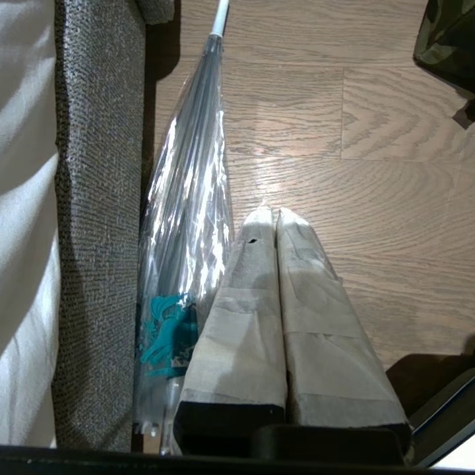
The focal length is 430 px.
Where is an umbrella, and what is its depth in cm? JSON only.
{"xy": [187, 231], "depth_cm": 54.3}
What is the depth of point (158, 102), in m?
0.62
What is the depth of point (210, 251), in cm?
54.1
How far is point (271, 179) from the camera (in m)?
0.61
